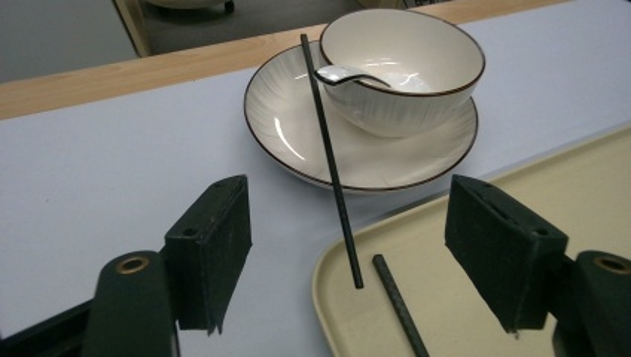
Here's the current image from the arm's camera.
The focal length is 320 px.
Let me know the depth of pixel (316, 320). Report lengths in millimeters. 180 millimeters
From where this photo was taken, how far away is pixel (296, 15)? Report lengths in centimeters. 161.7 centimeters
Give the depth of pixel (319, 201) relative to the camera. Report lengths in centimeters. 22.9 centimeters
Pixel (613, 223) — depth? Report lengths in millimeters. 224 millimeters
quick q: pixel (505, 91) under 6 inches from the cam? no
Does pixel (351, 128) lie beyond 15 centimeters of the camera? yes
